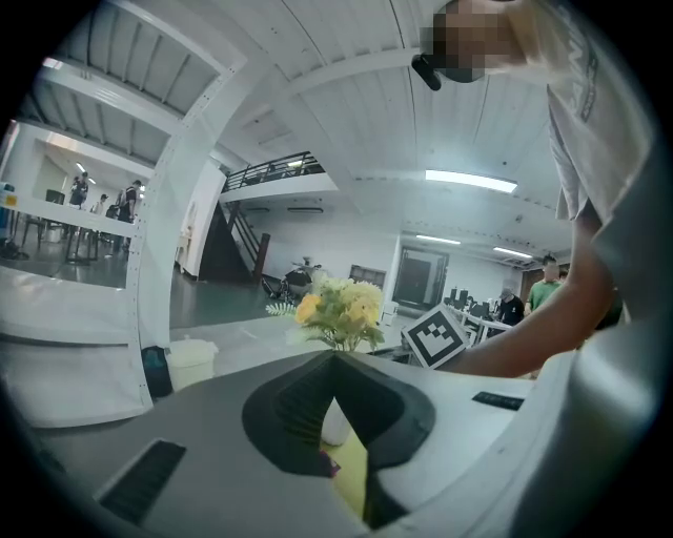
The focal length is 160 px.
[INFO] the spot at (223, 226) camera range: 4.285m
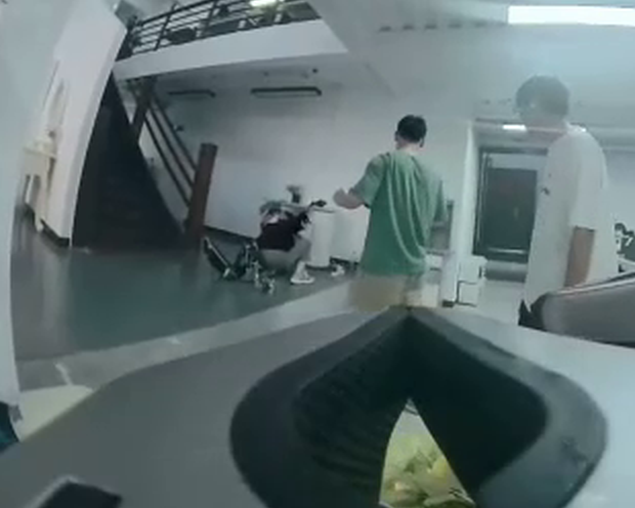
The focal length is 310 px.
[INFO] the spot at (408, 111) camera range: 3.629m
